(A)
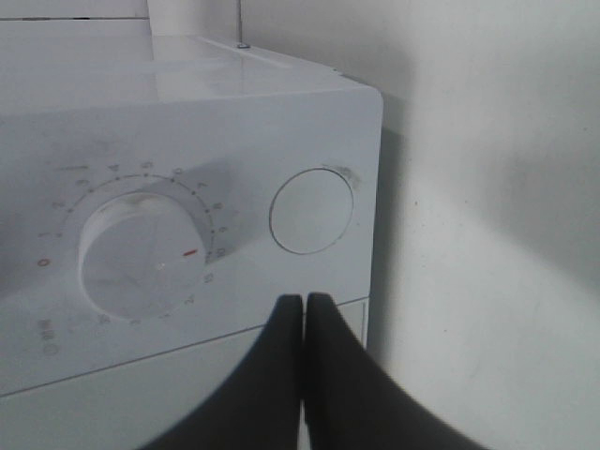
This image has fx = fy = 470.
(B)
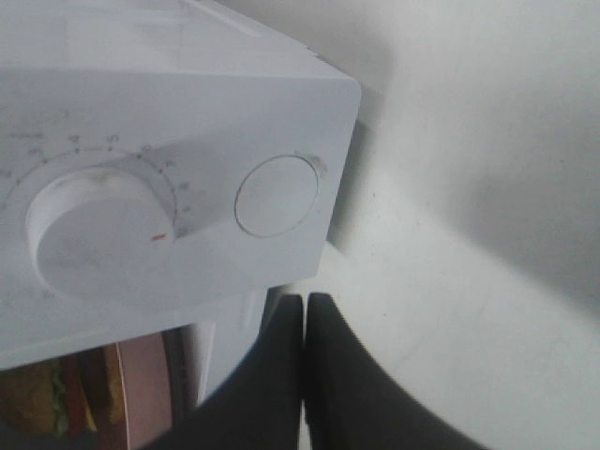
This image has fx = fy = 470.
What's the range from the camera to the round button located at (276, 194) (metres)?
That's 0.177 metres.
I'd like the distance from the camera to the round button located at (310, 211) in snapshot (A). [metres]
Roughly 0.181 metres from the viewpoint.
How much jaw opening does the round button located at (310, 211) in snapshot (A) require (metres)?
Probably around 0.036 metres.
